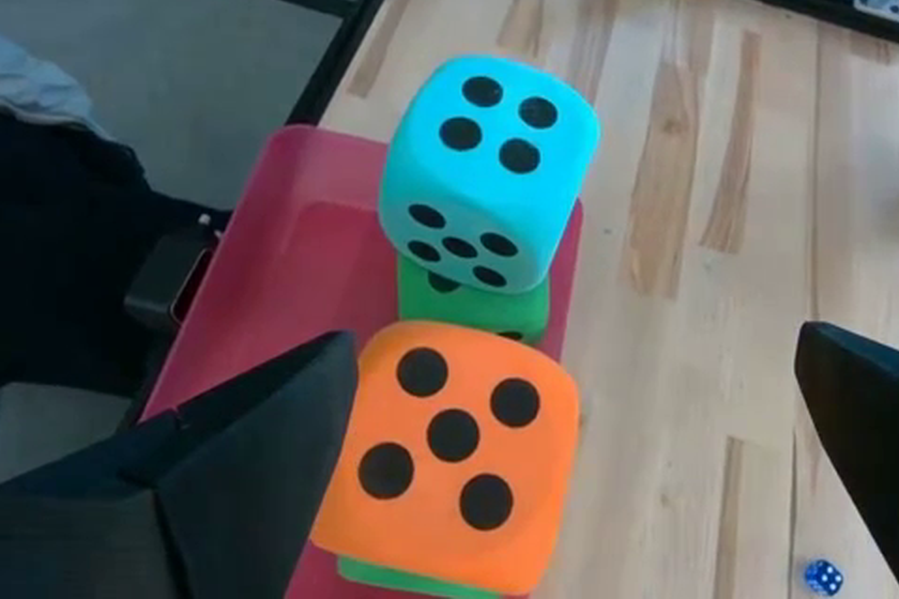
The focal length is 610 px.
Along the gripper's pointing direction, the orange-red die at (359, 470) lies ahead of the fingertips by 5.7 cm.
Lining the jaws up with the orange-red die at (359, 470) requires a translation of 6.4 cm to the left and 7.1 cm down.
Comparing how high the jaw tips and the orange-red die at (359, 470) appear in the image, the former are higher.
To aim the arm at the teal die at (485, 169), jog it 3.0 cm to the left and 0.3 cm up.
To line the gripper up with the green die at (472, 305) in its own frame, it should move 4.1 cm to the left and 7.3 cm down.
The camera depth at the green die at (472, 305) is 30.4 cm.
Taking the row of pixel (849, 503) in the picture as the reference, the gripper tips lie above it.
